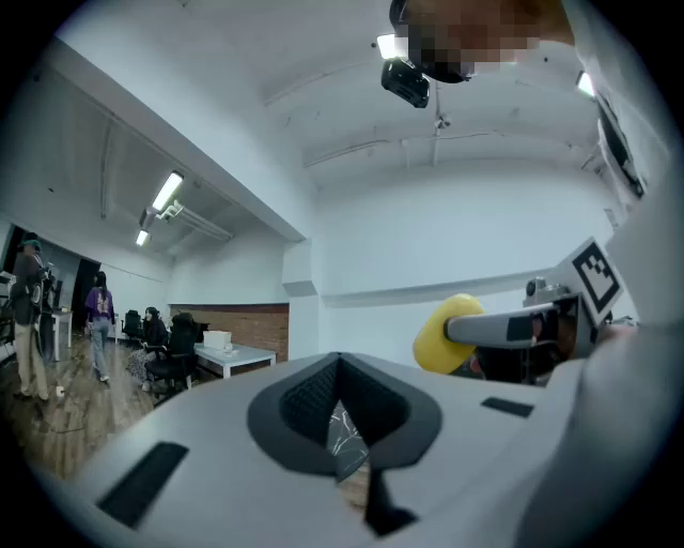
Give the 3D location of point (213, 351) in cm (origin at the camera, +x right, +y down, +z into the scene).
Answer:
(-155.9, 94.9, 154.3)

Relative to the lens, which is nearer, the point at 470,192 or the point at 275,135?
the point at 275,135

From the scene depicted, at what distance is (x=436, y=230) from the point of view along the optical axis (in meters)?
1.518

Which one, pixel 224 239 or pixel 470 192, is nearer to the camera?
pixel 470 192

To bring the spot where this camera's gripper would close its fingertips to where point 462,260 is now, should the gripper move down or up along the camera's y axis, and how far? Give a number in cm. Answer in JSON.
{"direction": "up", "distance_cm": 18.1}

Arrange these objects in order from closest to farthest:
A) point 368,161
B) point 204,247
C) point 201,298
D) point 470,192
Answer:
point 470,192 < point 368,161 < point 201,298 < point 204,247

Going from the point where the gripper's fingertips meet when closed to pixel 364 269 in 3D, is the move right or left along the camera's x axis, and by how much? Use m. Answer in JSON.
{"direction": "right", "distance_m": 0.239}

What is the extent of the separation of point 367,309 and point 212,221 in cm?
343.8

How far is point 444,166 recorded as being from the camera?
167.7 cm

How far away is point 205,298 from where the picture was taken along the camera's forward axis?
270.2 centimetres

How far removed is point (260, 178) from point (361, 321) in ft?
5.533

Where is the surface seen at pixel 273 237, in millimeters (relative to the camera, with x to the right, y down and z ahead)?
(-1070, -574, 2380)

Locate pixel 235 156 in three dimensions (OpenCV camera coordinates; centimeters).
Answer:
(-78.1, -86.5, 90.8)

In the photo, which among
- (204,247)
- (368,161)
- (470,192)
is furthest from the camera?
(204,247)

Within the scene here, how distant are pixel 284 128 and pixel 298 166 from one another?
1.609ft

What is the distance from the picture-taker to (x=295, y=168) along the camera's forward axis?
5.513ft

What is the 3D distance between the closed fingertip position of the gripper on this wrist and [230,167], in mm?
1365

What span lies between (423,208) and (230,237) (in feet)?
11.016

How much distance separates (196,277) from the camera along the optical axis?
10.005ft

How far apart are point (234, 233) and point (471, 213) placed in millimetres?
3842

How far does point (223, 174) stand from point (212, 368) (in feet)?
11.055

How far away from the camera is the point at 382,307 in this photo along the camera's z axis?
1648 millimetres

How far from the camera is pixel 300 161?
1.796 metres

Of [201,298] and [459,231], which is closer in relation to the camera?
[459,231]

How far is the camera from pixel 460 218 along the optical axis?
145.7cm

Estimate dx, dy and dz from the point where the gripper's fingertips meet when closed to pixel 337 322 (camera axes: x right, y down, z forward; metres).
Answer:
(-0.056, 0.501, 1.663)

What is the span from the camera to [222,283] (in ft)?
8.463
